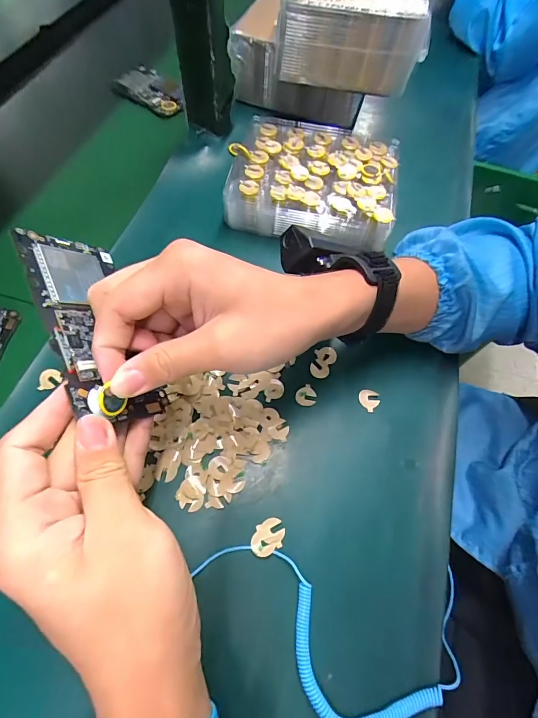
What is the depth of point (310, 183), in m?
0.39
